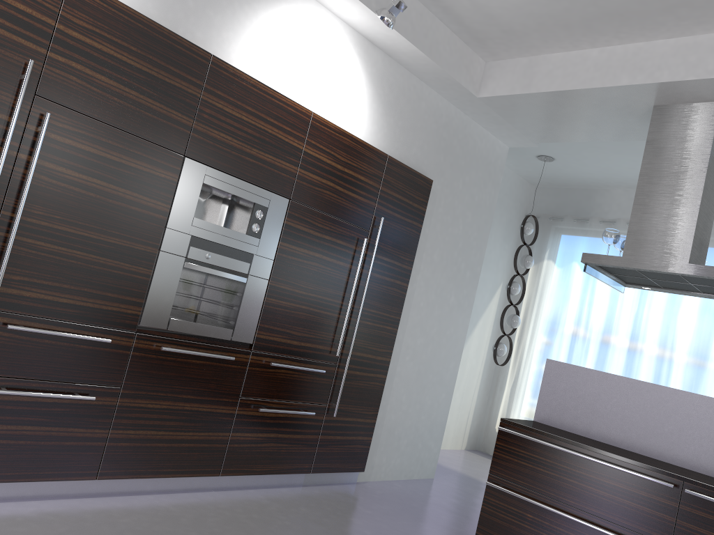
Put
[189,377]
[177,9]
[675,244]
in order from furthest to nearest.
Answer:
[675,244]
[189,377]
[177,9]

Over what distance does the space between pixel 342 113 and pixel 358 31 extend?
58cm

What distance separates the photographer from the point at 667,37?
402 centimetres

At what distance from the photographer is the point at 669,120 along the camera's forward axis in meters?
4.25

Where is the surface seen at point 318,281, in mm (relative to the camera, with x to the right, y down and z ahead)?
(-262, 94, 4261)

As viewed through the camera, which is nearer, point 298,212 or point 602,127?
point 298,212

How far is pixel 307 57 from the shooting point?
13.2 ft

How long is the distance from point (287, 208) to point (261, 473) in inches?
69.1

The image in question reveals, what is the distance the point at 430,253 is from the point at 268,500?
7.83 ft

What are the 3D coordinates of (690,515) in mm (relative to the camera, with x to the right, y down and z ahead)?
(1723, 1280, 3194)

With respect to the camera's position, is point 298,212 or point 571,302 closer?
point 298,212

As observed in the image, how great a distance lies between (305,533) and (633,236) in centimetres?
288

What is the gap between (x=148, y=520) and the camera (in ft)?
10.4

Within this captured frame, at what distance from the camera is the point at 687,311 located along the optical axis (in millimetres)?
6565

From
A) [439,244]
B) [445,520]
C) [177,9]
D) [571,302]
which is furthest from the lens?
[571,302]

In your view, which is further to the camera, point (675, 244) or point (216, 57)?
point (675, 244)

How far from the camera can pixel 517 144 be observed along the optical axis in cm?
581

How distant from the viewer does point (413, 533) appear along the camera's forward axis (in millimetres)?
3986

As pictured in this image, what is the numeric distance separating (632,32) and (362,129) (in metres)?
1.89

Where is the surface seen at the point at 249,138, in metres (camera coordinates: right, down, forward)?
(-0.65, -0.78, 3.71)

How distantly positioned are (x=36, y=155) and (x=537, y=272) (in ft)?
20.4

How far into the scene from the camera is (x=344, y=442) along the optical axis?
4.65 metres

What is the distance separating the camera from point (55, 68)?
9.46 feet
